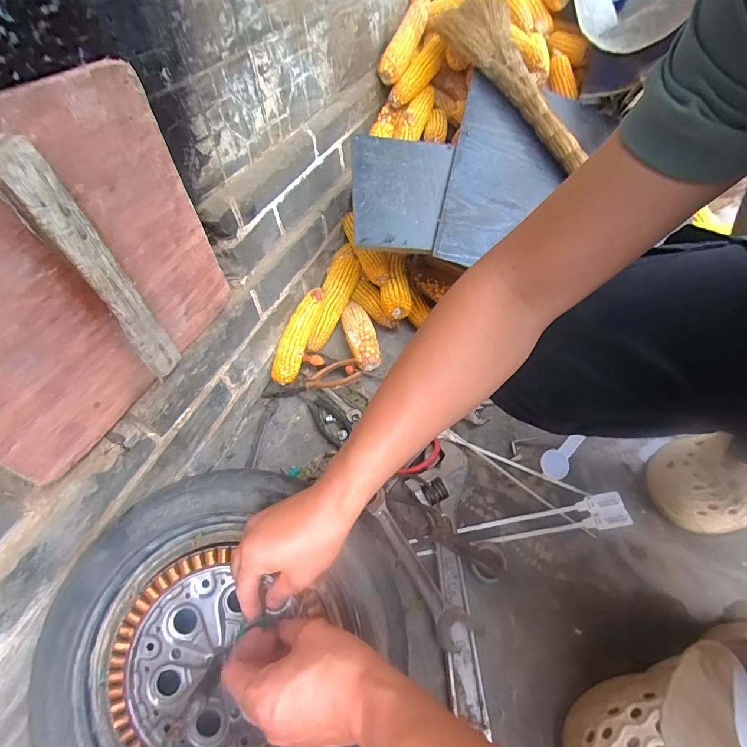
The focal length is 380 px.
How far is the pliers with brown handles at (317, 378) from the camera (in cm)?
69.6
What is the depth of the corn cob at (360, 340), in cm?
74.8
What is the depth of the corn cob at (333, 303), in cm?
75.6
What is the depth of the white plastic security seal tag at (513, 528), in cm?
53.6
